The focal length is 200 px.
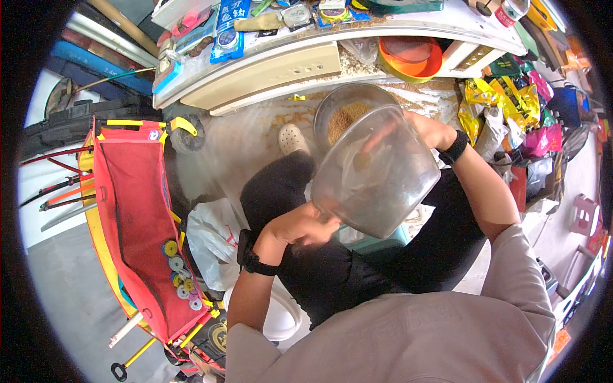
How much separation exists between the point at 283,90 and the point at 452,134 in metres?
0.67

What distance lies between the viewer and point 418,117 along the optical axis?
9.89 inches

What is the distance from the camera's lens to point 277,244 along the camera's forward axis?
0.31 metres

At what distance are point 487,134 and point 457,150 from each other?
63.6cm

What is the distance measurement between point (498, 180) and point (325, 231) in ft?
1.02

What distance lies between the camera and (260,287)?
0.30 meters

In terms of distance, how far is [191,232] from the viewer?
0.73m

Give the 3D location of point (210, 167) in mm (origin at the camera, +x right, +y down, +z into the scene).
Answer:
(-535, -100, 876)

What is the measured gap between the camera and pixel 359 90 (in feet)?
2.12

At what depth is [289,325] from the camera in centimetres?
66.3

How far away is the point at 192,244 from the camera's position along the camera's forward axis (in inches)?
31.16

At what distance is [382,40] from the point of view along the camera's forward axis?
534mm

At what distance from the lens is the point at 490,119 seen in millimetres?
535

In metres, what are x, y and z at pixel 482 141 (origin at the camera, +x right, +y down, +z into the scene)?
(0.717, -0.201, 0.604)

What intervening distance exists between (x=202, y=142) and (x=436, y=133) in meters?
1.01

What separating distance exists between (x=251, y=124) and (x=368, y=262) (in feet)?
2.43

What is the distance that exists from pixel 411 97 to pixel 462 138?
58.8 cm

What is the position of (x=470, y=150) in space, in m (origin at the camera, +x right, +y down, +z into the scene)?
(0.238, -0.058, 0.233)
